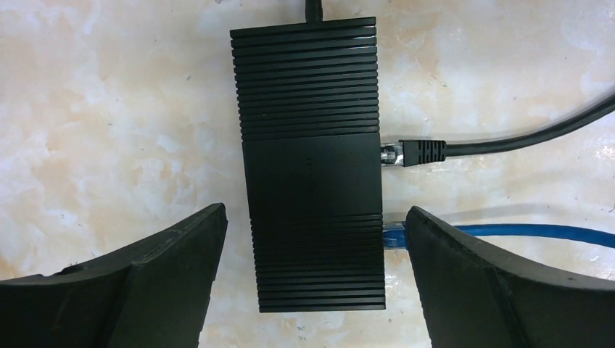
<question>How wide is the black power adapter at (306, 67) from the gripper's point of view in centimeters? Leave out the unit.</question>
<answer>6.4</answer>
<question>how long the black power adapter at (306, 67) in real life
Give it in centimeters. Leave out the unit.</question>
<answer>13.7</answer>
